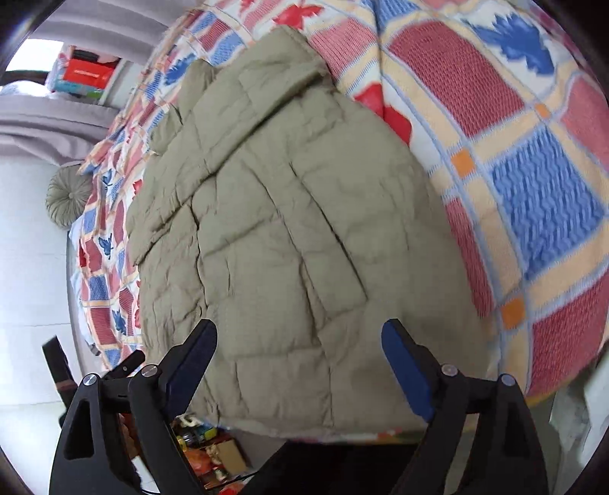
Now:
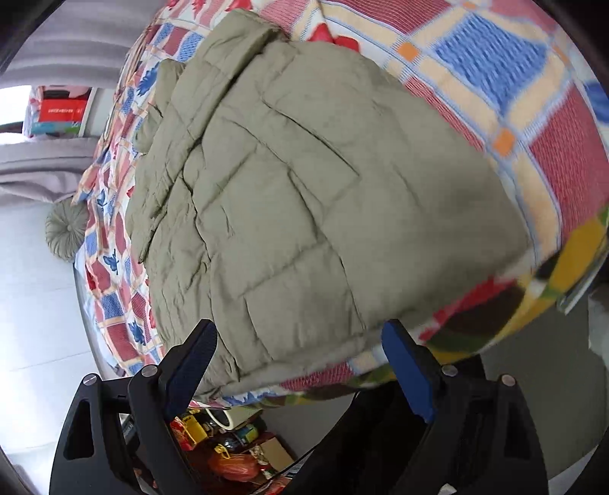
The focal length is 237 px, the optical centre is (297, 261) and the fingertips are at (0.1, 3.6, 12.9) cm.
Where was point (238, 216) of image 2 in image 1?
[241, 281]
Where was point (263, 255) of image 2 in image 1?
[259, 331]
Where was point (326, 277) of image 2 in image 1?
[313, 377]
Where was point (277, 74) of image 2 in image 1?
[313, 136]
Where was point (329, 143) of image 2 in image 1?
[348, 251]
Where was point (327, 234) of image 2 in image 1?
[322, 341]
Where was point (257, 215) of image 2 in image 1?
[260, 292]
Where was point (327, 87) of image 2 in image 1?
[363, 181]
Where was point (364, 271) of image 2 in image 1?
[347, 389]
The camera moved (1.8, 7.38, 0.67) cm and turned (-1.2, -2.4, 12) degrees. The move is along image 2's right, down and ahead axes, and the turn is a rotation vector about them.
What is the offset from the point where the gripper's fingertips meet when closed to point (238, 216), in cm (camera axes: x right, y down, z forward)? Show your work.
Match in image 1: (241, 281)
Lens distortion: small
With the camera's turn undone = (241, 281) rotated by (1.2, 2.4, -12) degrees = (256, 286)
Parallax in y = 286 - 216 = 70 px
Pixels from centre = 286 - 261 = 25 px
Depth = (focal length × move down - pixels from centre × move ahead) / parallax = (237 × 7.38 - 25 × 0.67) / 70 = (1749.06 - 16.75) / 70 = 1732.31 / 70 = 24.7 cm
Right of the camera ≈ -6.3 cm
Down from the camera ≈ -4.9 cm
Offset = (right, down, depth) - fingertips = (-6.3, -4.9, 24.7) - (0.1, 3.6, 12.9) = (-6.4, -8.5, 11.8) cm
Would closing now pinch that exact spot? no
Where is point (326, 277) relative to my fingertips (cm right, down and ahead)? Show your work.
Match in image 1: (313, 377)
Lens distortion: too large to triangulate
Estimated depth ≈ 17.1 cm
Right of the camera = (x - centre x) × depth / focal length = (326 - 297) × 17.1 / 237 = 2.1 cm
Down from the camera = (y - centre y) × depth / focal length = (277 - 261) × 17.1 / 237 = 1.2 cm
Offset = (right, down, depth) - fingertips = (2.1, 1.2, 17.1) - (0.1, 3.6, 12.9) = (2.0, -2.4, 4.2) cm
Would closing now pinch that exact spot? no
